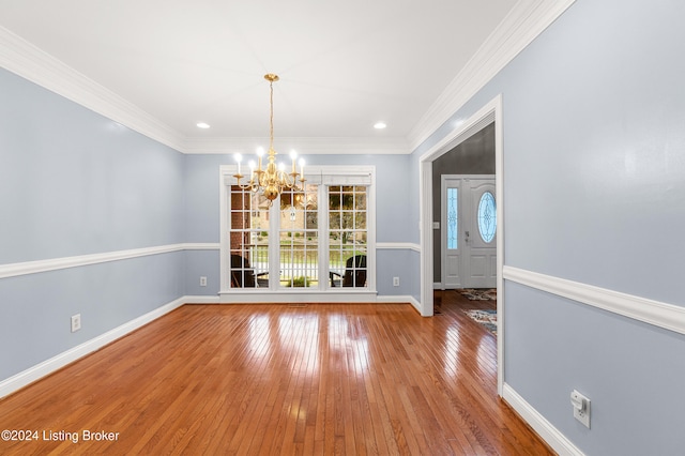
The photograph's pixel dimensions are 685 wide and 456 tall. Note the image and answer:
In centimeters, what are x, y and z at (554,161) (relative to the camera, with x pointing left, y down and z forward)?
(-121, -38, 175)

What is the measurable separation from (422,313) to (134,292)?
12.4 feet

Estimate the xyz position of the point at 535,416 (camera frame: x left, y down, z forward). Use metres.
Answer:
(-1.20, 1.17, 1.90)

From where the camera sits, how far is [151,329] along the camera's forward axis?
3848mm

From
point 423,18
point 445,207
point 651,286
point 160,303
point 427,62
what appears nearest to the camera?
point 651,286

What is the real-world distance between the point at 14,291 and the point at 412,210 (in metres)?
4.52

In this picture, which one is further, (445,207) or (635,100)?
(445,207)

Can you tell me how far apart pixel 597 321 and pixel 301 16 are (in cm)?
247

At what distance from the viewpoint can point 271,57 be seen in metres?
2.55

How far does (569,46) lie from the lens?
64.0 inches

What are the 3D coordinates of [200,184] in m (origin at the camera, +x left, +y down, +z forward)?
(2.31, -0.71, 5.01)

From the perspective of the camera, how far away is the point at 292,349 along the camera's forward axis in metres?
3.20

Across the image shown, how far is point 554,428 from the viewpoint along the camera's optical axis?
5.75 feet

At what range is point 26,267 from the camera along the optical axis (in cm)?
248

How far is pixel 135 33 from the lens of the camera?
7.41ft

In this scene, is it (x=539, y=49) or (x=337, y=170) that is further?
(x=337, y=170)

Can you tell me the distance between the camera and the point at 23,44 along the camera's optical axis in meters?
2.37

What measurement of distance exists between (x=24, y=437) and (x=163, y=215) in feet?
9.95

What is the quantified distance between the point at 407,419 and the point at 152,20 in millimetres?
3206

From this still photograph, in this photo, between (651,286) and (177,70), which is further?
(177,70)

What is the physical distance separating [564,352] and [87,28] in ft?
12.3

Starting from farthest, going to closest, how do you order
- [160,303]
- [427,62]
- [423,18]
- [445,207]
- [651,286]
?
1. [445,207]
2. [160,303]
3. [427,62]
4. [423,18]
5. [651,286]

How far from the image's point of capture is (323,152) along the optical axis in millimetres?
5023
